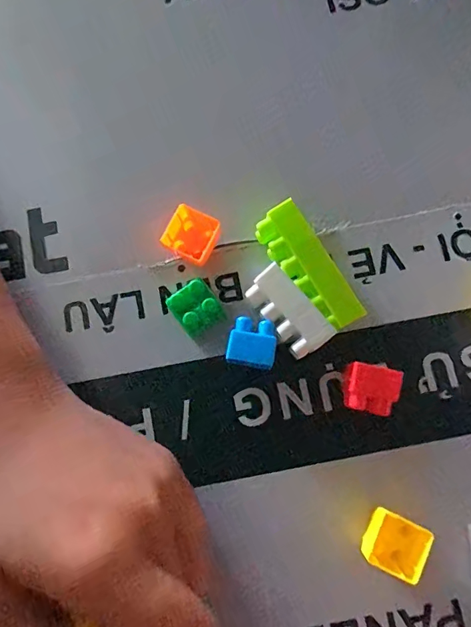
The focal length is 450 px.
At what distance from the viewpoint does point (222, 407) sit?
19.8 cm

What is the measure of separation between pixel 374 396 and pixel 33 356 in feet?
0.452

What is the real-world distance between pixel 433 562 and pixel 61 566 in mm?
148

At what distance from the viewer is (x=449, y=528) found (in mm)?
188

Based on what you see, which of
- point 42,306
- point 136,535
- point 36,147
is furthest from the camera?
point 36,147

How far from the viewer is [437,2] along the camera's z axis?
0.767ft

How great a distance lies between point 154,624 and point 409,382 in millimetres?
135

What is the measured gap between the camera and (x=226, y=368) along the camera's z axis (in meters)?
0.200

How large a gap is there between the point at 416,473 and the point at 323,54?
22.0cm

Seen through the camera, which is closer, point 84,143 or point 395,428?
point 395,428

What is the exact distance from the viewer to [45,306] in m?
0.207

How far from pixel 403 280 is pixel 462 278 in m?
0.027

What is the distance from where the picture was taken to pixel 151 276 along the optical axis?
0.684ft

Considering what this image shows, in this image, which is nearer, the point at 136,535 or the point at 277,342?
the point at 136,535

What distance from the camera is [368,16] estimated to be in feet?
0.771

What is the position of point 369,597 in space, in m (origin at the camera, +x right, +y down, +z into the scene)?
(0.055, 0.116, 0.182)

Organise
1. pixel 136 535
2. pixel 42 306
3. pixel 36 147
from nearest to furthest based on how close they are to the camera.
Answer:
pixel 136 535 → pixel 42 306 → pixel 36 147

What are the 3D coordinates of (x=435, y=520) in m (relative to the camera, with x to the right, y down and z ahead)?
(0.085, 0.088, 0.189)

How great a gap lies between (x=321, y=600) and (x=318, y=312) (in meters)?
0.118

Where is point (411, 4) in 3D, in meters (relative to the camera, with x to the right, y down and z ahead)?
(0.093, -0.162, 0.234)

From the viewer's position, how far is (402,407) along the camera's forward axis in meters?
0.196

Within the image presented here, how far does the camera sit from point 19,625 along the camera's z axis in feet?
0.429

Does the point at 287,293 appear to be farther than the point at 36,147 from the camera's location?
No
